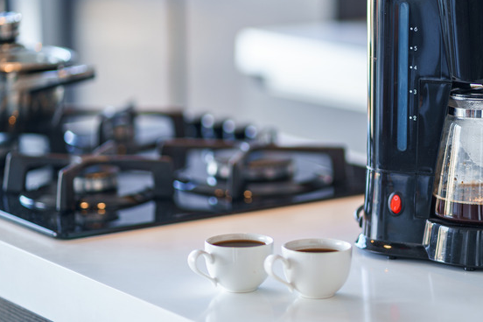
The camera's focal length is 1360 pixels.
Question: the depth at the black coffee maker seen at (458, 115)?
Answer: 133.7 cm

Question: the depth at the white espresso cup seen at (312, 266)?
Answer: 122.2 cm

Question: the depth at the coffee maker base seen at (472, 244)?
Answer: 132.4 cm

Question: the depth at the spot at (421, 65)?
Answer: 135.1 cm

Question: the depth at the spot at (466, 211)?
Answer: 133.3 cm

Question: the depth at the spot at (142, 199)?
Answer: 157.5 cm

